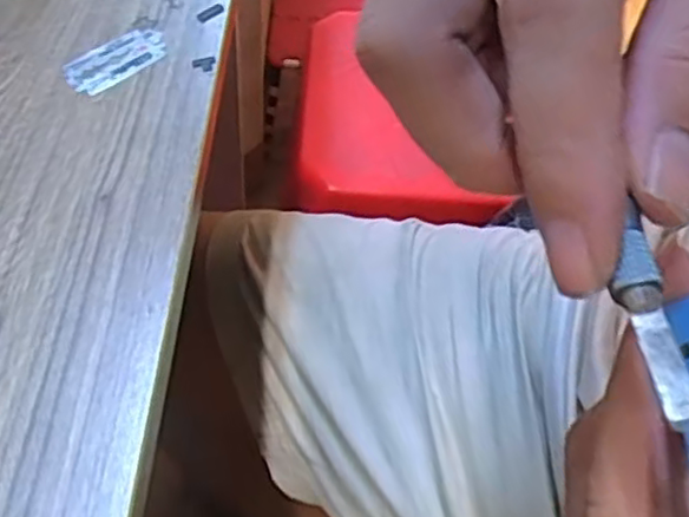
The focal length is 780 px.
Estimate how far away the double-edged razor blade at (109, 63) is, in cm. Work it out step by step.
Endpoints: (69, 85), (163, 38)
True size: about 4.3 cm
Size in the image = sqrt((163 - 69)^2 + (85 - 38)^2) = 105 px
Distance = focal length * true size / size in the image = 780 * 4.3 / 105 = 31.9 cm
